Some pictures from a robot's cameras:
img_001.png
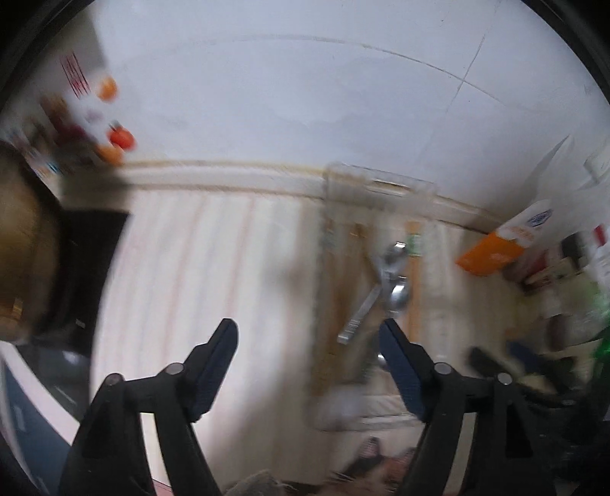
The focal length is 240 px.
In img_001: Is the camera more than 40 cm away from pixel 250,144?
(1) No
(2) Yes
1
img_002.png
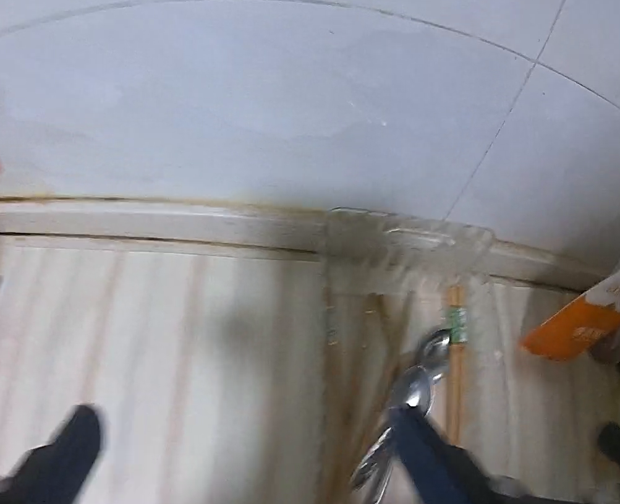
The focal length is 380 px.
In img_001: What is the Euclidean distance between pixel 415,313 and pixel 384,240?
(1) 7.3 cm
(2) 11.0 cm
2
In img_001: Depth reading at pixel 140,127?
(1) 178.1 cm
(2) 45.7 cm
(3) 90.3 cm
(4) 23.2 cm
4
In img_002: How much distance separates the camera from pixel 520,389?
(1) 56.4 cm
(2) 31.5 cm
2
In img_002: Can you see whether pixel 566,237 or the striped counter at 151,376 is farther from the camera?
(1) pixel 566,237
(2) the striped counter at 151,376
1
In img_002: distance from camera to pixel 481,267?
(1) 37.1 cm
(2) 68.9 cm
1
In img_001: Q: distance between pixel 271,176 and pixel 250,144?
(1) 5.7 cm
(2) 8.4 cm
1
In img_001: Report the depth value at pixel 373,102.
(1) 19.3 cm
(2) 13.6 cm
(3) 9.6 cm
1
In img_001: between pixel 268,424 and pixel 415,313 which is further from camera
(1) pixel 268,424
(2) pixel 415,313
2
